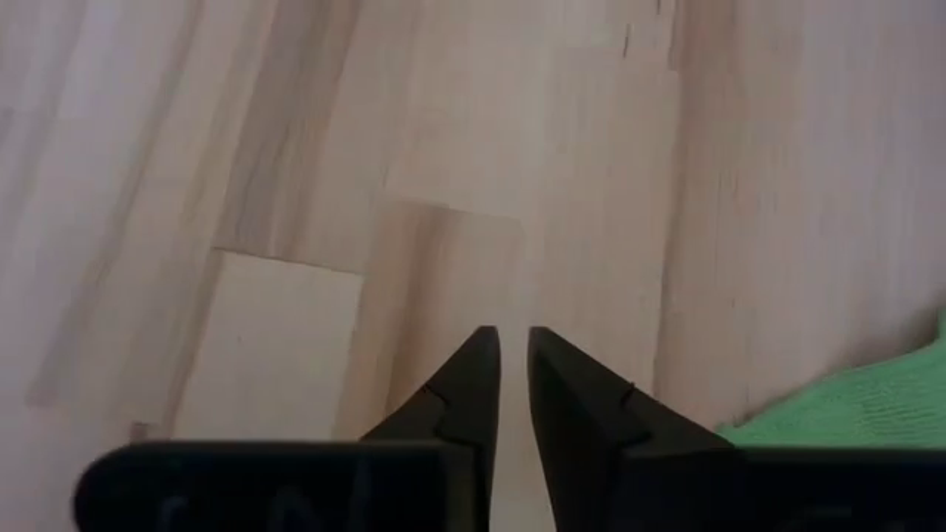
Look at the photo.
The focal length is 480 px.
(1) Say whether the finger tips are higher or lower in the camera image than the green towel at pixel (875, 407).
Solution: Higher
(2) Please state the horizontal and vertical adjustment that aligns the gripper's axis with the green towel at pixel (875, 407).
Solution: Right 11.0 cm and down 3.2 cm
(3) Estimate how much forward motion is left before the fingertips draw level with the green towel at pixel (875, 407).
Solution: Around 2.4 cm
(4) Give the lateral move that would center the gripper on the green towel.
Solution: Right 11.0 cm
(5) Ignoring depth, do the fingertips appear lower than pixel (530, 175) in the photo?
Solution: Yes
